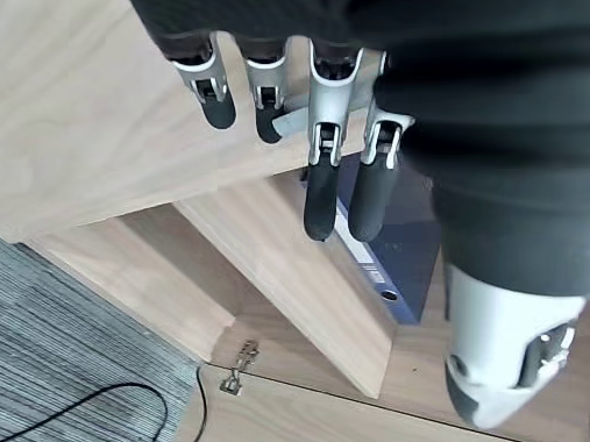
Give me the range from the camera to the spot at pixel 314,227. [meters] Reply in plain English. From where the picture was taken, the spot at pixel 314,227 is about 0.156 meters away.
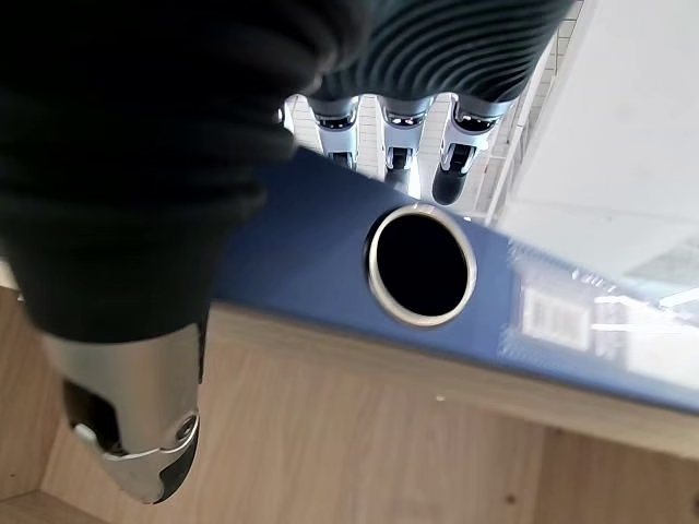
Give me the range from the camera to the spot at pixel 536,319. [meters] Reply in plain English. From where the picture was taken, the spot at pixel 536,319 is about 0.116 meters away.
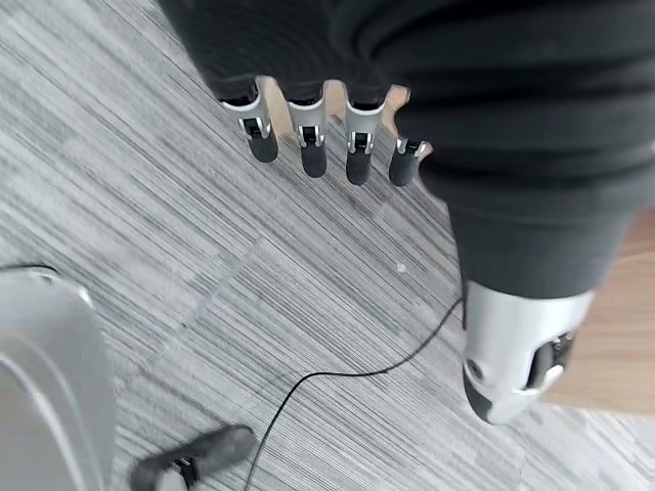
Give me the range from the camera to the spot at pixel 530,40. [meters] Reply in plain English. From where the picture was taken, the spot at pixel 530,40 is about 0.043 meters away.
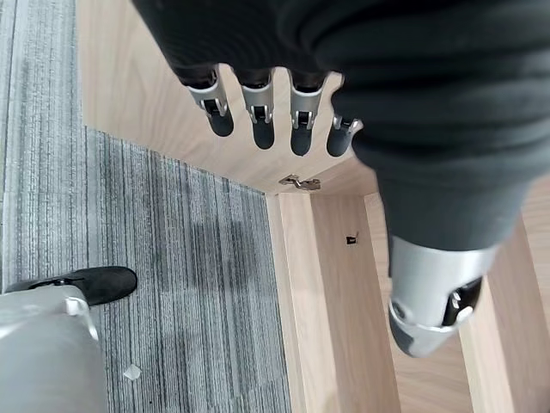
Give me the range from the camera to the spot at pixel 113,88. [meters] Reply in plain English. From where the picture was taken, the spot at pixel 113,88 is about 0.392 meters away.
